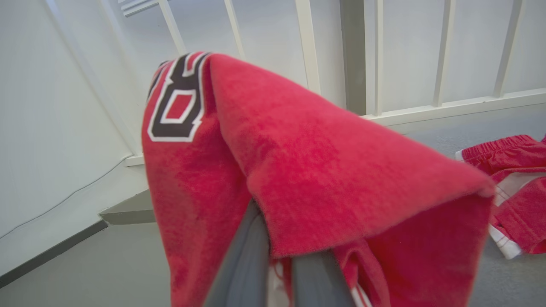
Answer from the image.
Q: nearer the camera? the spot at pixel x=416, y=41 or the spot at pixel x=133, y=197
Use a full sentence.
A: Between the spot at pixel x=416, y=41 and the spot at pixel x=133, y=197, the one that comes first in depth is the spot at pixel x=416, y=41.
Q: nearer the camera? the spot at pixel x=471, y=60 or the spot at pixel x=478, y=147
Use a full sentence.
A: Between the spot at pixel x=471, y=60 and the spot at pixel x=478, y=147, the one that comes first in depth is the spot at pixel x=478, y=147.
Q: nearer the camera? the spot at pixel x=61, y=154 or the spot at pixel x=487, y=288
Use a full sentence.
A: Between the spot at pixel x=61, y=154 and the spot at pixel x=487, y=288, the one that comes first in depth is the spot at pixel x=487, y=288.
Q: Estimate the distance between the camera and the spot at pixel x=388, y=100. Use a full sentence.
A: The z-distance from the camera to the spot at pixel x=388, y=100 is 84.5 cm.
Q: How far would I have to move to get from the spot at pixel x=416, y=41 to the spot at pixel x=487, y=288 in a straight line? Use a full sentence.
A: The distance separating the spot at pixel x=416, y=41 and the spot at pixel x=487, y=288 is roughly 81.9 cm.
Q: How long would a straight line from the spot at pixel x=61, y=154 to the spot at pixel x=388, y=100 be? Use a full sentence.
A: In the real scene, the spot at pixel x=61, y=154 and the spot at pixel x=388, y=100 are separated by 129.2 cm, point to point.
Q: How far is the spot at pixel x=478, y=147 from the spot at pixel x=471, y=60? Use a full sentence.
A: Measured point to point, the spot at pixel x=478, y=147 and the spot at pixel x=471, y=60 are 67.9 cm apart.
